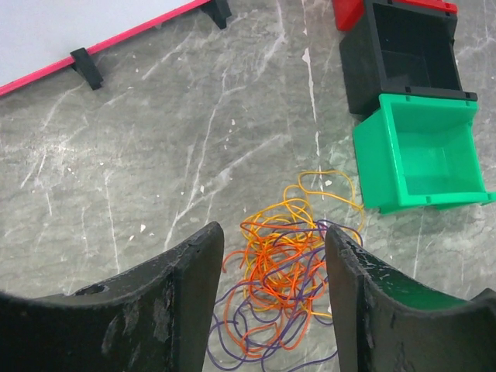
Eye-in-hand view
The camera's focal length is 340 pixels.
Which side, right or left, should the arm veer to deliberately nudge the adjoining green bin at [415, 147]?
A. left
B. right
B.
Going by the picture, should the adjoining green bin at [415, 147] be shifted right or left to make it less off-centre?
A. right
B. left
B.
